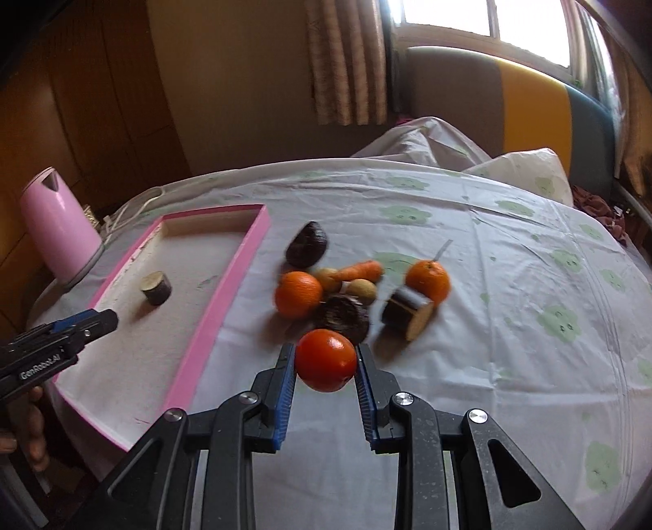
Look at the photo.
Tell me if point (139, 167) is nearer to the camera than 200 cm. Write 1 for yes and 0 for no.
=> 1
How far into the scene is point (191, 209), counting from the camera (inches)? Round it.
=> About 15 in
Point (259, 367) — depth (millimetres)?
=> About 179 mm
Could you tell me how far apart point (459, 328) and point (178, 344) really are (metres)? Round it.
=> About 0.24 m
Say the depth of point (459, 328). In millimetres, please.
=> About 181 mm
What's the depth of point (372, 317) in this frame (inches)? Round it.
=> About 8 in
